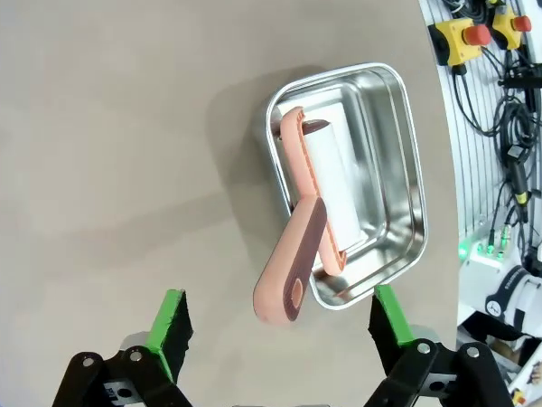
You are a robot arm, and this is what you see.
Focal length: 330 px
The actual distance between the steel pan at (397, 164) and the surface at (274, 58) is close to 14 cm.
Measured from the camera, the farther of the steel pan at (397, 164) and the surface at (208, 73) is the steel pan at (397, 164).
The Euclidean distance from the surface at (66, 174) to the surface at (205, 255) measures 13 cm.
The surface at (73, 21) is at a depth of 19 cm.
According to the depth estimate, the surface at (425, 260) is 38 cm from the camera.
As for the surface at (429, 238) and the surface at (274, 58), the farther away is the surface at (429, 238).
